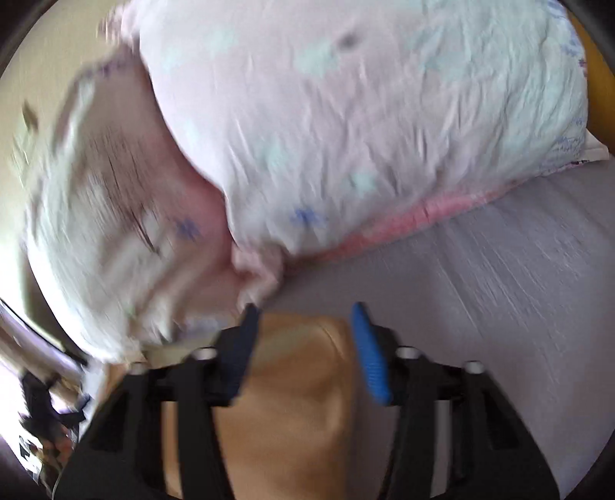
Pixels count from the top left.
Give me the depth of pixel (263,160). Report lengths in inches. It's 5.9 in away.
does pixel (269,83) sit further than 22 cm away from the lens nope
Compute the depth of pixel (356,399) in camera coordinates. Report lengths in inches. 5.7 in, roughly.
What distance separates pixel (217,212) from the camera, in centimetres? 22.8 cm from the camera.
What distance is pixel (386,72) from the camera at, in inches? Depth: 3.9 in.
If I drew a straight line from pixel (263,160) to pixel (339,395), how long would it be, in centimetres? It's about 16.8 cm.
